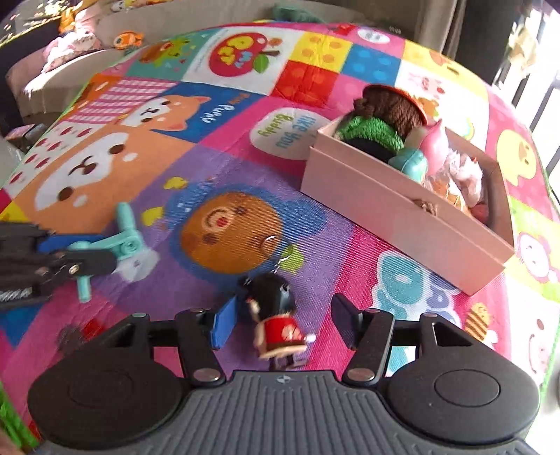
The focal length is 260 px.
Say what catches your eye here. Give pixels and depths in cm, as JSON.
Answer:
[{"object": "little doll keychain", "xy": [277, 322], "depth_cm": 12.8}, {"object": "pale pink box", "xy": [403, 214], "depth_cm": 19.7}]

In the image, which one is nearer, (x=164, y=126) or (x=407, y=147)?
(x=407, y=147)

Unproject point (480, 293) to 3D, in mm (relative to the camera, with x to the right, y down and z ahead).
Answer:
(196, 56, 202)

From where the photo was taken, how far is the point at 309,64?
40.2cm

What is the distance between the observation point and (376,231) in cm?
22.5

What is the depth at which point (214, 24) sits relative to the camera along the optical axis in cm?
94.2

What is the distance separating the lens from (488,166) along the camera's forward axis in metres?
0.267

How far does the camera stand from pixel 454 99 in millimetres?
363

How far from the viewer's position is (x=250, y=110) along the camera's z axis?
0.359 metres

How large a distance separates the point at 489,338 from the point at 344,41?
1.763 ft

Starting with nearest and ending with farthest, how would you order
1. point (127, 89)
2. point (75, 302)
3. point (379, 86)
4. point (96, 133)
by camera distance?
1. point (75, 302)
2. point (379, 86)
3. point (96, 133)
4. point (127, 89)

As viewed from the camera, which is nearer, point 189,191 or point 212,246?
point 212,246

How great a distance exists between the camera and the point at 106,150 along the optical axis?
265mm

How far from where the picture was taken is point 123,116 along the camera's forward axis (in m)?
0.336

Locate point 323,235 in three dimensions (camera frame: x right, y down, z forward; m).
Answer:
(0.034, -0.001, 0.223)

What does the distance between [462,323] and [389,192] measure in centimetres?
13.4

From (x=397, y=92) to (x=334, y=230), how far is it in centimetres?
15.0

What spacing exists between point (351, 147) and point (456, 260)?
13.1 centimetres
